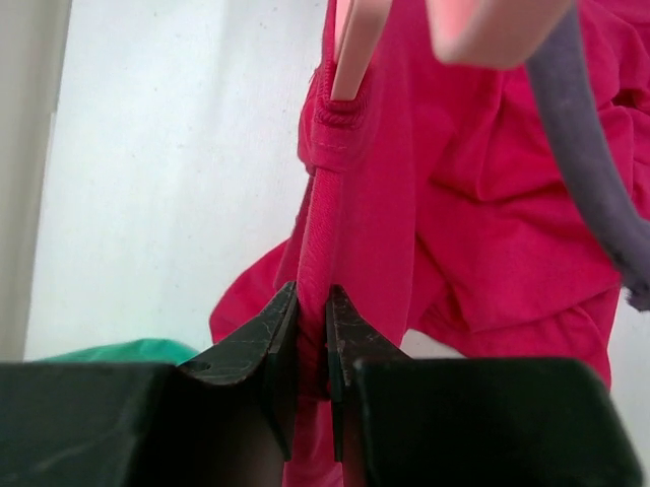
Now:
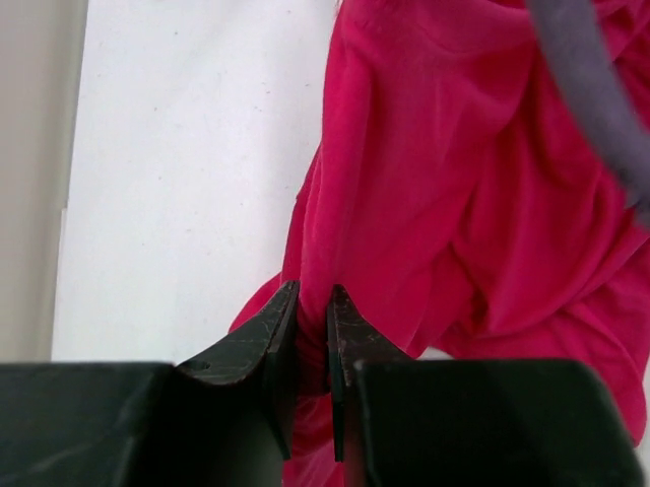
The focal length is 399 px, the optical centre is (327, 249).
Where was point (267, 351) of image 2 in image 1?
on the gripper
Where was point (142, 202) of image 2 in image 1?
[136, 113]
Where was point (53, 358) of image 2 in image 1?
[36, 262]
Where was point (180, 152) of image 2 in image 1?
[178, 64]
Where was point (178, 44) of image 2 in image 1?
out of view
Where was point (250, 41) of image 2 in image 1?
out of view
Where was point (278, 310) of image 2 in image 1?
on the gripper
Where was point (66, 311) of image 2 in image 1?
[51, 217]
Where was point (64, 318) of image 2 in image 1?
[49, 223]
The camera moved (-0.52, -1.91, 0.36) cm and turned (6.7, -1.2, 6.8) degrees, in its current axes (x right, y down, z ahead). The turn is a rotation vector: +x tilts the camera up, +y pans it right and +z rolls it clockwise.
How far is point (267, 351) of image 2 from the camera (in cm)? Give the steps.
In image 1: it moves with the camera, so can't triangulate
Depth ~ 8.5 cm
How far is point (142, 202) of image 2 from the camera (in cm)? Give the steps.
In image 1: (136, 113)
Lens distortion: small
With the camera's turn undone = (136, 113) rotated by (-6.7, 1.2, -6.8) degrees = (140, 186)
Shift in y = 186 - 202 = -16 px
Pixels from centre = 186 - 249 = -63 px
Depth = (focal length * move down - pixels from centre * move ahead) / shift = (399 * (-1.91) - (-63) * 0.36) / (-16) = (-762.09 - (-22.68)) / (-16) = -739.41 / (-16) = 46.2 cm
